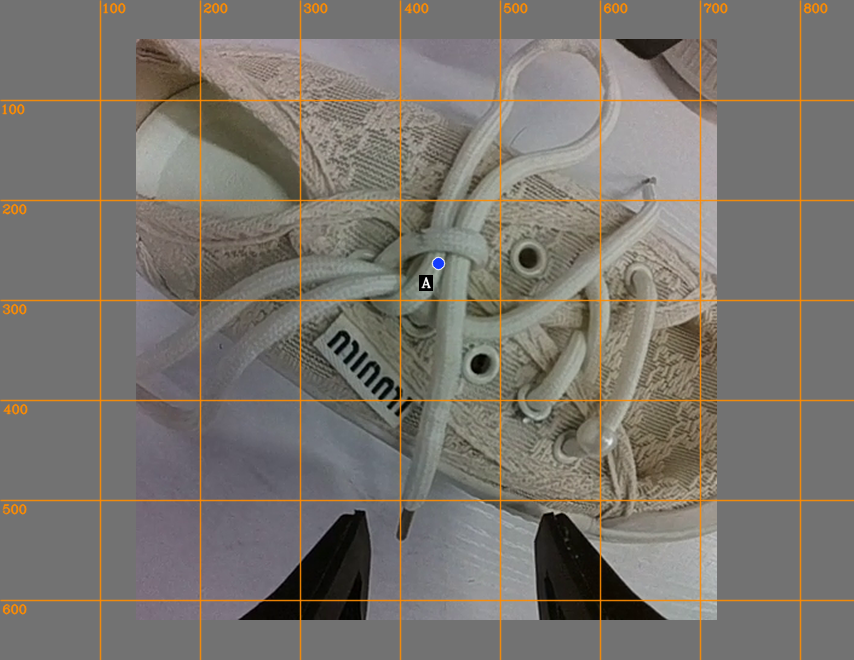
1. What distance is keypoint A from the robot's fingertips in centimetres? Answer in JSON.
{"answer_cm": 6.5}
